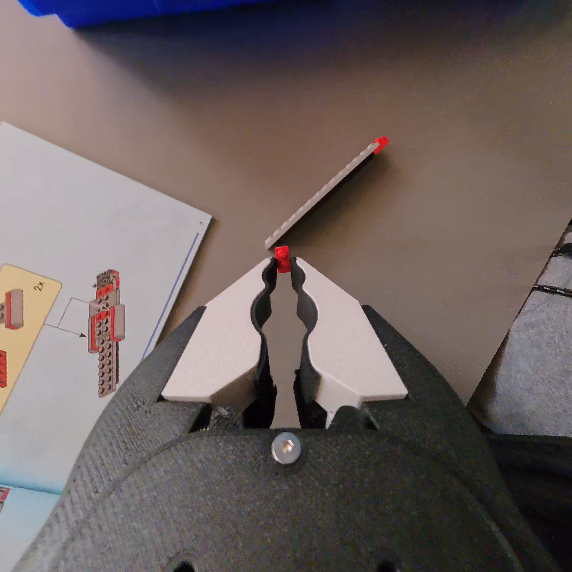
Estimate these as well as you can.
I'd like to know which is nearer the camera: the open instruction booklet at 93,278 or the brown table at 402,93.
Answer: the open instruction booklet
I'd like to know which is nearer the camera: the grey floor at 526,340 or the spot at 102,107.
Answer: the spot at 102,107
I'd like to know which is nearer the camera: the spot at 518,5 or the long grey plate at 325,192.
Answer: the long grey plate at 325,192
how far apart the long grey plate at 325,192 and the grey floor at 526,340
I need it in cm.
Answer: 22 centimeters
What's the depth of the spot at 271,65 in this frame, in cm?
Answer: 17 centimeters
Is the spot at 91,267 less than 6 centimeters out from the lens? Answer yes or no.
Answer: no
